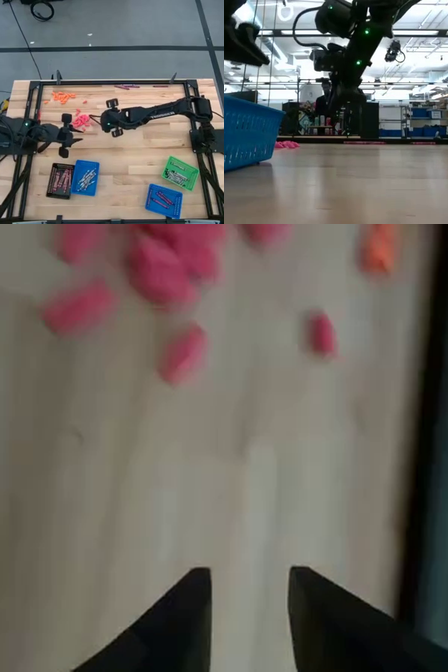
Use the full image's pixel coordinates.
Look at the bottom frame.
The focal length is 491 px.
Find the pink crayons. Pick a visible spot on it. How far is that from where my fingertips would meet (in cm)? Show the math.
Where the fingertips would meet: at (254, 579), depth ≈ 10.9 cm
Pink crayons: at (156, 278), depth ≈ 19.6 cm
Forward = object depth - fingertip depth = 19.6 - 10.9 = 8.7 cm
Right of the fingertips ≈ -3.1 cm
Down from the fingertips ≈ -10.6 cm
Straight-line distance = √(forward² + right² + down²) = √(8.7² + (-3.1)² + (-10.6)²) = 14.1 cm
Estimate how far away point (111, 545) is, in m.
0.193
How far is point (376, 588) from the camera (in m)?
0.317
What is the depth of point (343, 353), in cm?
28.9
